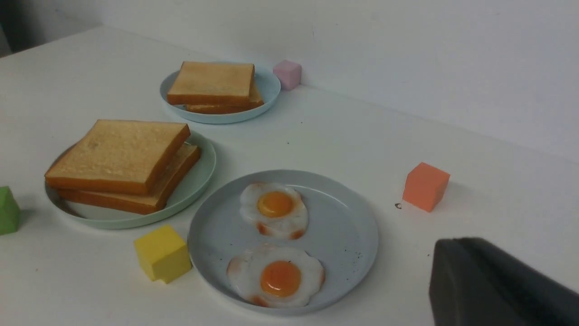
the yellow cube at (162, 259) width (real) ... 0.049 m
